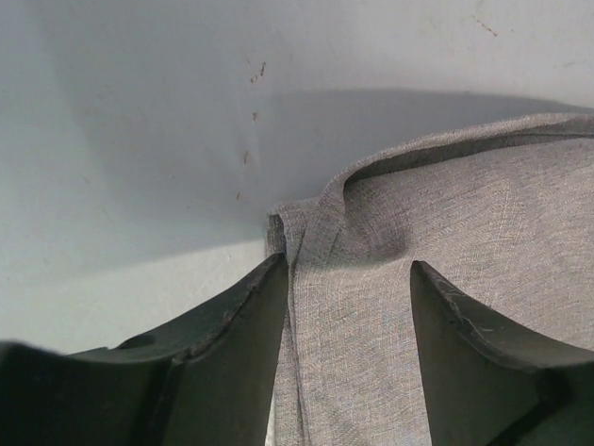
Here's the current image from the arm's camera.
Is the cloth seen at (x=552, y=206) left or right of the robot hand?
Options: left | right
right
